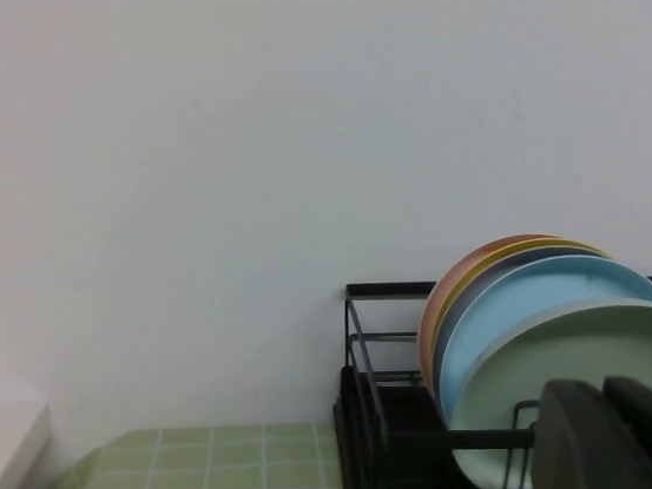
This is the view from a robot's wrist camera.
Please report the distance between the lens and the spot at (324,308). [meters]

0.689 m.

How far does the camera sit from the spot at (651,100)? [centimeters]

65.6 cm.

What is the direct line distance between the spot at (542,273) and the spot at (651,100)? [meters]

0.222 m.

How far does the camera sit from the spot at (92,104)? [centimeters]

62.3 cm.

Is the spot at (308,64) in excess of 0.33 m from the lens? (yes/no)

Yes.

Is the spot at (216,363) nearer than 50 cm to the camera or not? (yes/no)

No.

